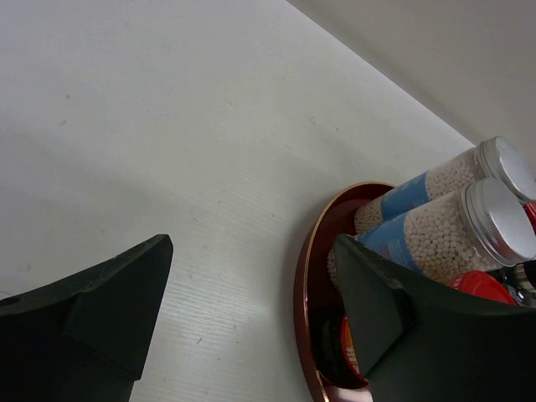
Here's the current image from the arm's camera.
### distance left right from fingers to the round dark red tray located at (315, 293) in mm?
Right by 52 millimetres.

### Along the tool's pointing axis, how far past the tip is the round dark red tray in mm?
41 millimetres.

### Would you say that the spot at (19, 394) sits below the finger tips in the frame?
Yes.

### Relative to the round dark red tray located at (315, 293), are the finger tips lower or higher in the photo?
Higher.

